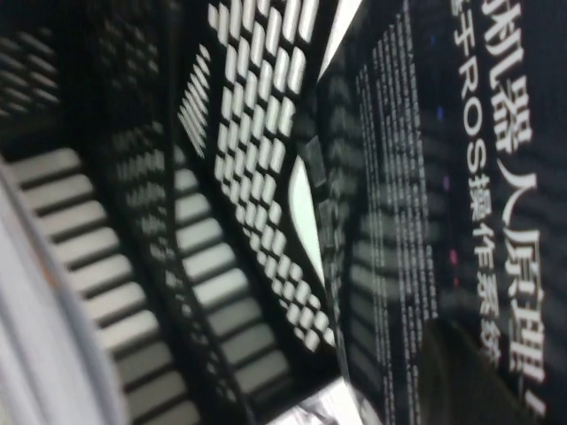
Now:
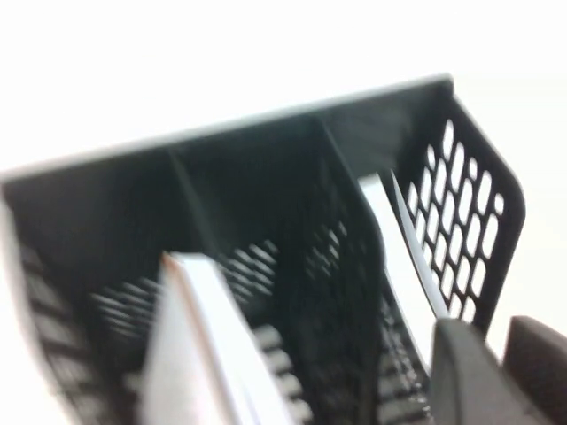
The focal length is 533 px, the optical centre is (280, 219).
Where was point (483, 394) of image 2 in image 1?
on the gripper
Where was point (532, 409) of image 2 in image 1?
on the gripper
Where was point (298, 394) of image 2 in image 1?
[107, 220]
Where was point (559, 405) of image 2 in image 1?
on the gripper
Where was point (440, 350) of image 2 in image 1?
on the gripper
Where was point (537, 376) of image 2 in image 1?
on the gripper
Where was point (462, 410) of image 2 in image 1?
on the gripper
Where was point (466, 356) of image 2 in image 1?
on the gripper
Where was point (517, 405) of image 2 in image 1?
on the gripper
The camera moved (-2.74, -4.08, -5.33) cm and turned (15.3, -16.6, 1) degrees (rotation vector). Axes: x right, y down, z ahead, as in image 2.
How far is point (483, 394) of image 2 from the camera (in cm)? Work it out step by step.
Same point in image 1: it moves with the camera, so can't triangulate
Depth by eye ≈ 7.8 cm
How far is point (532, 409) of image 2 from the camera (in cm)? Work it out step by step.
Same point in image 1: it moves with the camera, so can't triangulate
Depth by eye ≈ 7.3 cm
